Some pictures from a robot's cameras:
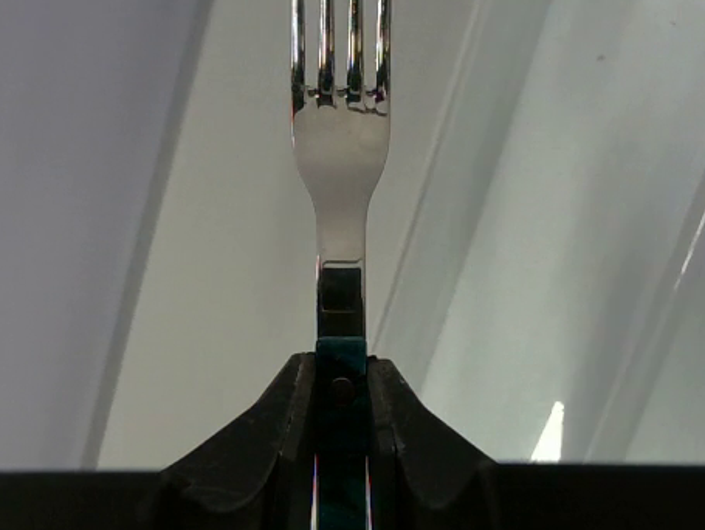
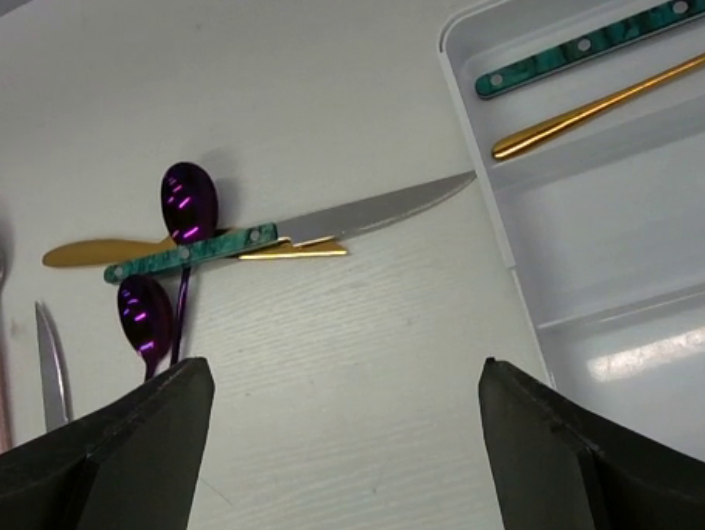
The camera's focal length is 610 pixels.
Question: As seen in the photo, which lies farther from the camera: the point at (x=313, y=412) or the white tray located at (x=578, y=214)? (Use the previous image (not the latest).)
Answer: The white tray located at (x=578, y=214)

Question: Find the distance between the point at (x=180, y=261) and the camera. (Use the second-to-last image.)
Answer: 35.1 cm

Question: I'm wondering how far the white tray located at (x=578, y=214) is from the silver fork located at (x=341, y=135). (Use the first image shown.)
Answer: 11.8 cm

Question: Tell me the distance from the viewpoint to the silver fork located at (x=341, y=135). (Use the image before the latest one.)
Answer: 14.3 cm

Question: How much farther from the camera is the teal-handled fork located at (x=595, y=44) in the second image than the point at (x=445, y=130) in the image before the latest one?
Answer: 5.4 cm

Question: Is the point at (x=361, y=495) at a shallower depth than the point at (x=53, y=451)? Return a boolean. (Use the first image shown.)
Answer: True

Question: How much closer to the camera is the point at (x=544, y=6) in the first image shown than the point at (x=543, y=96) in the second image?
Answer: 8.8 cm

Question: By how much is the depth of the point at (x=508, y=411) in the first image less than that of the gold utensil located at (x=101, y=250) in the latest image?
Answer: 16.8 cm

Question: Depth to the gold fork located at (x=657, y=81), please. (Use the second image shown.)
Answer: 30.4 cm

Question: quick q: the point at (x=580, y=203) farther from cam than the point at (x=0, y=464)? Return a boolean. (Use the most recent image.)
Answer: True

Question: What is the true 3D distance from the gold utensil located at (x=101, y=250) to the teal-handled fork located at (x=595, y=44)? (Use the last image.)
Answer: 31.8 cm

